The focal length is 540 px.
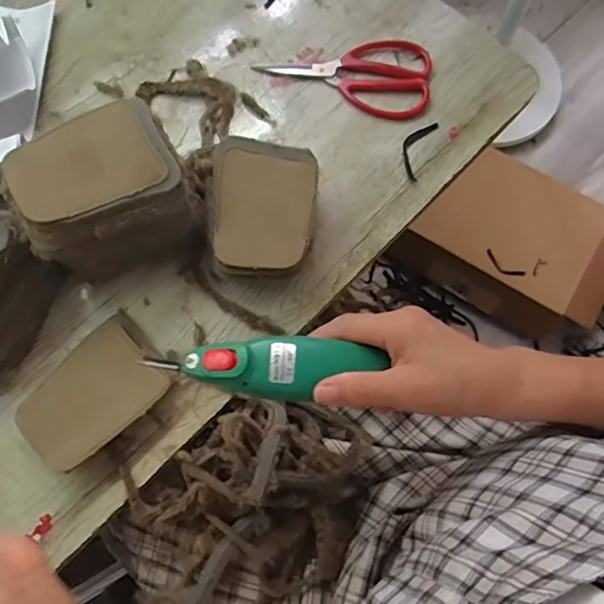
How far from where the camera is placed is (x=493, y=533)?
282mm

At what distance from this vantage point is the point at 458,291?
3.487 ft

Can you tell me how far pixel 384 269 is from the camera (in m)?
1.102

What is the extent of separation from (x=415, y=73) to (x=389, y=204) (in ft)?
0.523

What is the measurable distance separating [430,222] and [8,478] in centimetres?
77.5

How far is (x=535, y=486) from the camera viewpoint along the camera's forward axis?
300 mm

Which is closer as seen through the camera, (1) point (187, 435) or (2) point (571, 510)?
(2) point (571, 510)

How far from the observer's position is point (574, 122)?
3.965 ft

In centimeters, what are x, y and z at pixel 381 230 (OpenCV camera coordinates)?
(7.9, -7.1, 54.2)

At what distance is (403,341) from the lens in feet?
1.115

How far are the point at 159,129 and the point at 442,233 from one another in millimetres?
653

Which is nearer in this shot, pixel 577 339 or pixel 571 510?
pixel 571 510

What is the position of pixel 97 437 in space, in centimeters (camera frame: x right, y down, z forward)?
(-16.8, 11.1, 44.5)

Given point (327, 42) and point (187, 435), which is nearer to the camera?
point (187, 435)

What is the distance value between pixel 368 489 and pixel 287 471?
0.335 ft

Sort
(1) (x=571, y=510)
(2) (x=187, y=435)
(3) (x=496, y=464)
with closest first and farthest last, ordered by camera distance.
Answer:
(1) (x=571, y=510) < (3) (x=496, y=464) < (2) (x=187, y=435)

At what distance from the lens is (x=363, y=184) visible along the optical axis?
1.818 feet

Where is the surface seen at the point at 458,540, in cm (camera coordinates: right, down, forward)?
(8.4, 12.8, 29.0)

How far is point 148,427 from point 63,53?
1.429 feet

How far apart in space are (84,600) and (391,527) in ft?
1.783

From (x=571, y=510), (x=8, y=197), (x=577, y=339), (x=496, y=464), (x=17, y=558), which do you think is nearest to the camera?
(x=571, y=510)

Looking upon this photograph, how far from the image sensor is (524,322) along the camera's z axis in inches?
40.26

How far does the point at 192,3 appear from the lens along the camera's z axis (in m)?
0.649
